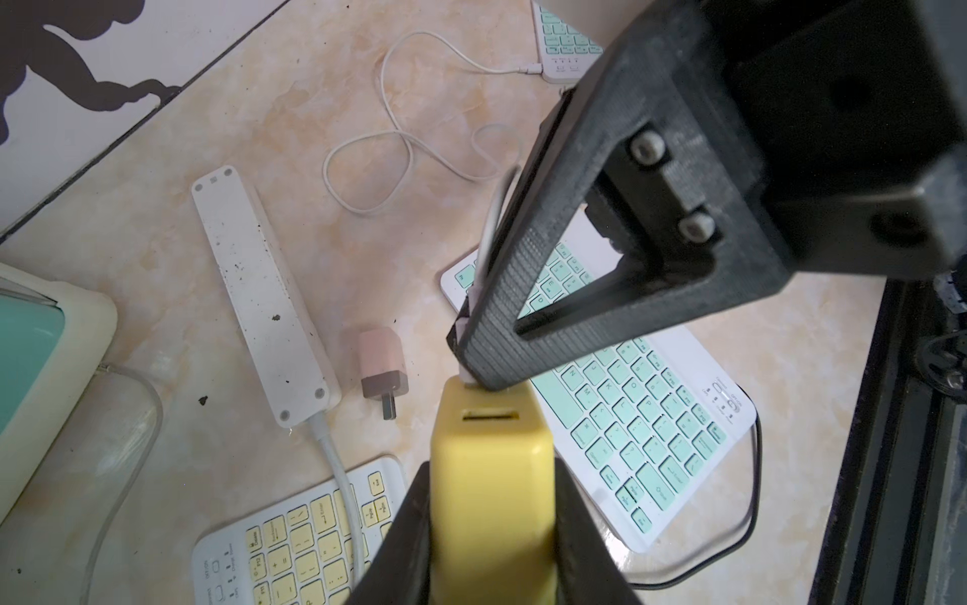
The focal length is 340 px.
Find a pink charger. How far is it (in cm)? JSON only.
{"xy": [378, 366], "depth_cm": 24.2}
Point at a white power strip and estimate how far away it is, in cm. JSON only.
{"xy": [263, 293], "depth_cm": 27.0}
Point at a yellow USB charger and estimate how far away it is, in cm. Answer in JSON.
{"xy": [492, 523], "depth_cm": 6.4}
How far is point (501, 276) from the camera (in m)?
0.082
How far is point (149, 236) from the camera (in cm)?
30.9
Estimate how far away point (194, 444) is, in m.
0.259
